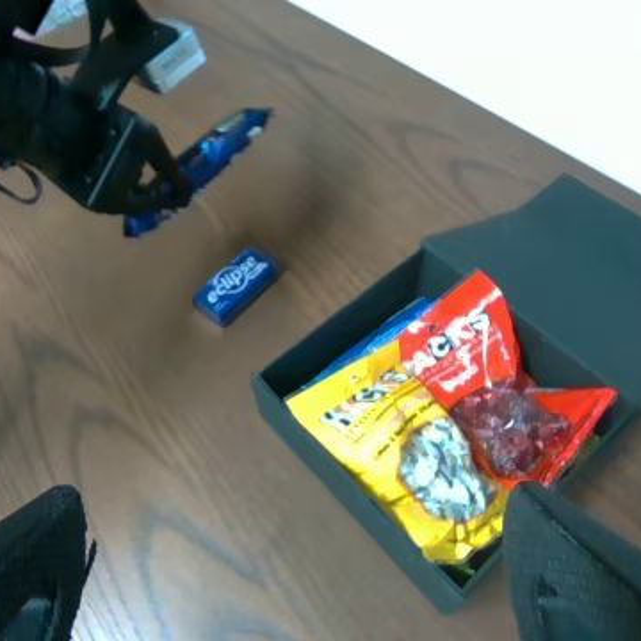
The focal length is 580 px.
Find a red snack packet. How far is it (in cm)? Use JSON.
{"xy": [527, 424], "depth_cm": 40.4}
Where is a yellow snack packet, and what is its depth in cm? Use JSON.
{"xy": [369, 410], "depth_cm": 40.0}
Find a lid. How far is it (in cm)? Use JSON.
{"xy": [625, 294], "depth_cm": 52.8}
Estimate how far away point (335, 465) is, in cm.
39.2
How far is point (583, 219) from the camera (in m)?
0.583
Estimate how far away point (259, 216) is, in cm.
61.9
